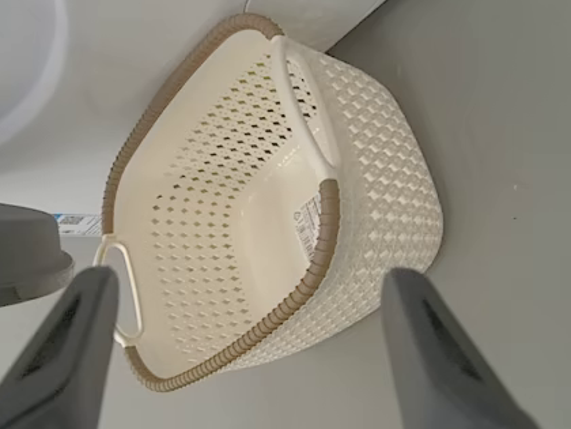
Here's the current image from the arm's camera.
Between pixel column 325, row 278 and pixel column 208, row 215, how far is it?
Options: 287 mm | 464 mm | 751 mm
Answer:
287 mm
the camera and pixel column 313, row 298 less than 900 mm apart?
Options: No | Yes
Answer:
Yes
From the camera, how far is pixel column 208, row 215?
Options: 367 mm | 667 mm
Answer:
667 mm
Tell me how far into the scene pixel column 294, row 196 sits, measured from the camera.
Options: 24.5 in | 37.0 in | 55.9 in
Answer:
24.5 in
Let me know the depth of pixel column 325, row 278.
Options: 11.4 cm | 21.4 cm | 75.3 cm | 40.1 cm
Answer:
40.1 cm
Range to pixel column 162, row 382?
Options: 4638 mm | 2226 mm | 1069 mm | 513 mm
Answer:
513 mm
